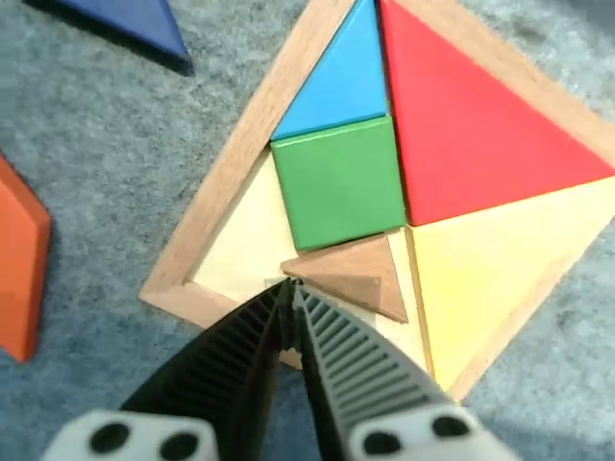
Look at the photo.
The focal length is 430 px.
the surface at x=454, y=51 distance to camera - 12.2 cm
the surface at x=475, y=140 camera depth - 13.1 cm
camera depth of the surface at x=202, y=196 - 12.5 cm
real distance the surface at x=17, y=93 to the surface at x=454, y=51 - 12.1 cm
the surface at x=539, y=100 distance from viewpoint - 13.0 cm
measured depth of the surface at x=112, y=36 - 11.7 cm
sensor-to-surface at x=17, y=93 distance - 11.8 cm
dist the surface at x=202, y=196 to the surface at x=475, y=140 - 8.3 cm
